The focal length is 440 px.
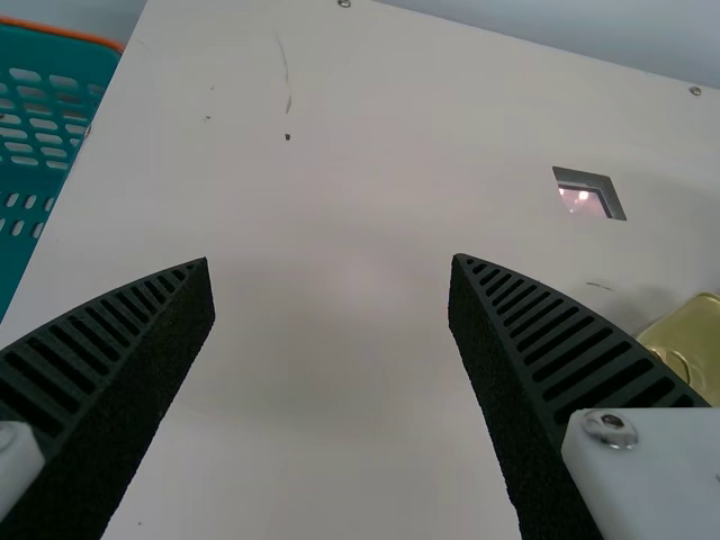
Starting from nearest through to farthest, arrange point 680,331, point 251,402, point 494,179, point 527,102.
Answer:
point 251,402
point 680,331
point 494,179
point 527,102

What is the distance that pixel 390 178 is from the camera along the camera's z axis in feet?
1.111

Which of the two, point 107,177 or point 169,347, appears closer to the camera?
point 169,347

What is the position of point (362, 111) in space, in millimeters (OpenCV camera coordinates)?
(2, -127, 368)

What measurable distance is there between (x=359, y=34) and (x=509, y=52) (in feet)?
0.566

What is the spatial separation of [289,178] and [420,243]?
4.09 inches

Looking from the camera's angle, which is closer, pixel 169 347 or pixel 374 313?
pixel 169 347

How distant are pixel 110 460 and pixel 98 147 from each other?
261 mm

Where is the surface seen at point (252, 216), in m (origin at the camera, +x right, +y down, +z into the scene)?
(-0.071, -0.031, 0.289)

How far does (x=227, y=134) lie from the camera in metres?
0.318

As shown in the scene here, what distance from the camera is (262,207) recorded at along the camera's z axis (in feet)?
0.966

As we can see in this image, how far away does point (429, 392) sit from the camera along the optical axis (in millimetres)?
260

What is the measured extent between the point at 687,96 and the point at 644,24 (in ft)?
0.339

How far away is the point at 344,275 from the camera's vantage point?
28.5 centimetres

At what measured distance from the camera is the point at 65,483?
2.76 inches

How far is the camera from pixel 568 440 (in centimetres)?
6.8

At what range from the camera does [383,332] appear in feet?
0.891

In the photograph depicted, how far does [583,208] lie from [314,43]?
0.282 meters

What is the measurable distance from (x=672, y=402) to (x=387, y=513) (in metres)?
0.183

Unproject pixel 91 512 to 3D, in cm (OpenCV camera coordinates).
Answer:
(-4.8, 4.4, 7.7)

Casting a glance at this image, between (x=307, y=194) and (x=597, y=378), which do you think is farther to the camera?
(x=307, y=194)

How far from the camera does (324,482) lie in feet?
0.726

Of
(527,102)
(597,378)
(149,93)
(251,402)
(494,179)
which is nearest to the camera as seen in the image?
(597,378)
